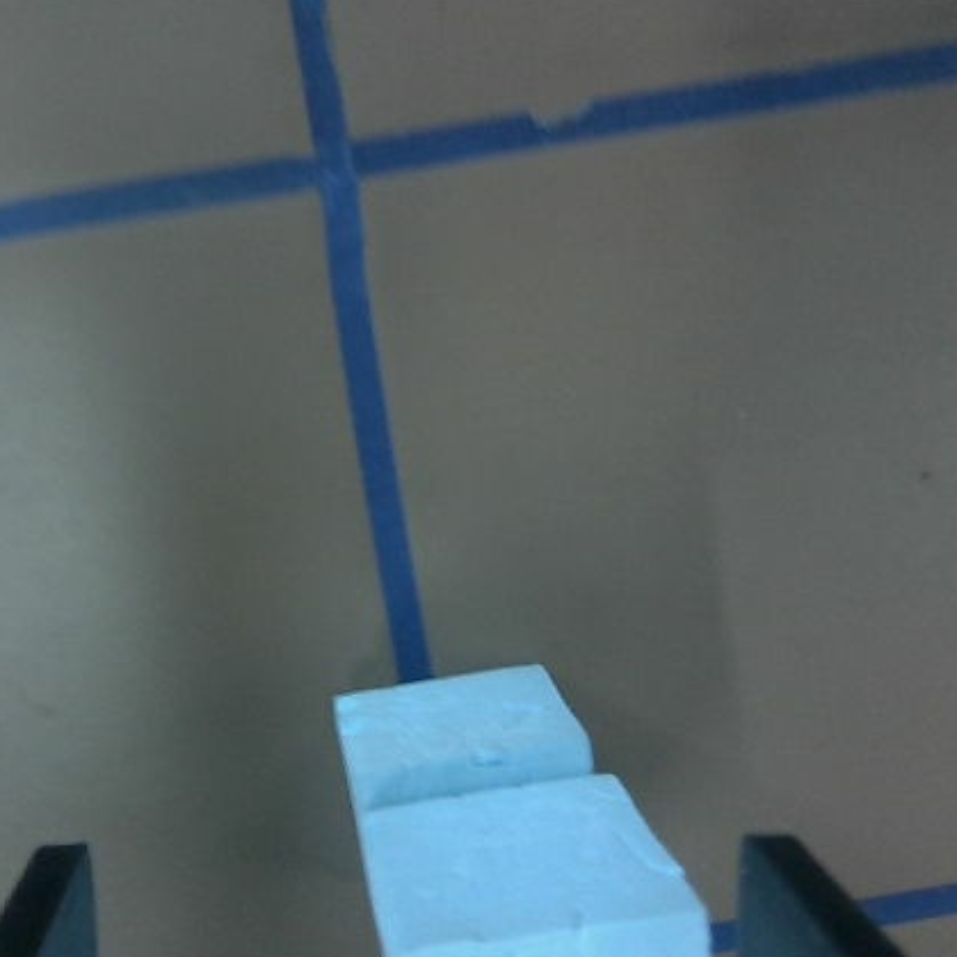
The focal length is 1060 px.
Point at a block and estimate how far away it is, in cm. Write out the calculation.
Pixel: (494, 729)
Opposite edges: (344, 755), (571, 715)
Span in the image = √((571 − 344)² + (755 − 715)²) = 230 px
Actual span ≈ 6.1 cm
Depth = focal length × actual span ÷ span in the image = 1060 × 6.1 ÷ 230 = 28.1 cm
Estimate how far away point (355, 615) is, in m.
0.305
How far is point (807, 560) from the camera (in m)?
0.301
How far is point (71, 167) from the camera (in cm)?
29.0
